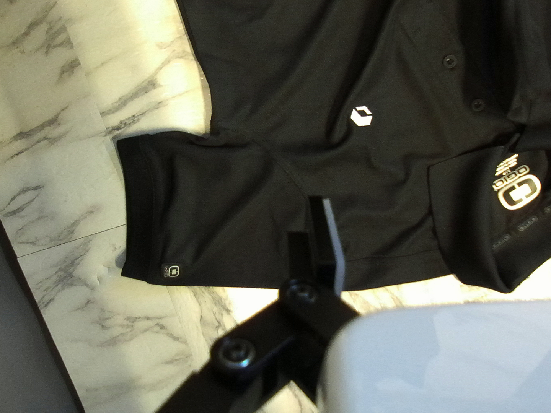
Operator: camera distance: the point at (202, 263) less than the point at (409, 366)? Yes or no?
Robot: no
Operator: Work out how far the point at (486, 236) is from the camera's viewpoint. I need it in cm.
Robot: 40.3cm
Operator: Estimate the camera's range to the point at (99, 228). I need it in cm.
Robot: 45.5cm
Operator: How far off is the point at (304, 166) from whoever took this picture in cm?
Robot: 42.5cm
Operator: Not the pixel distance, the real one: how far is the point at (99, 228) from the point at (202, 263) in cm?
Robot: 12.1cm
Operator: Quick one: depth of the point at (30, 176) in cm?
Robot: 44.9cm
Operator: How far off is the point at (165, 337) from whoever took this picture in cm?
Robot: 47.3cm
